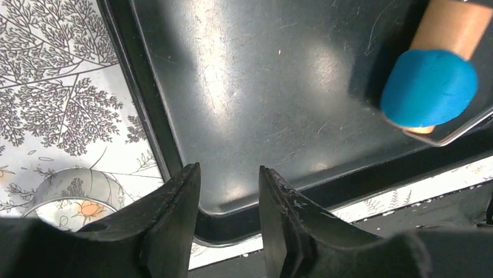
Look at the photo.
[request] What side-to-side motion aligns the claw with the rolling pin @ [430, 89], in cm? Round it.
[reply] Maybe 14 centimetres right.
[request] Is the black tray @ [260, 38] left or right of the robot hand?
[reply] Confirmed: right.
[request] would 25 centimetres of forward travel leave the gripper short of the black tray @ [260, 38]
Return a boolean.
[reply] False
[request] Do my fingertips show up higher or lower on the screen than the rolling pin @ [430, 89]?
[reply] In the shot, the fingertips appear lower than the rolling pin @ [430, 89].
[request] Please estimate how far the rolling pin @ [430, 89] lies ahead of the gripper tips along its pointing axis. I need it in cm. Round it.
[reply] 8 centimetres.
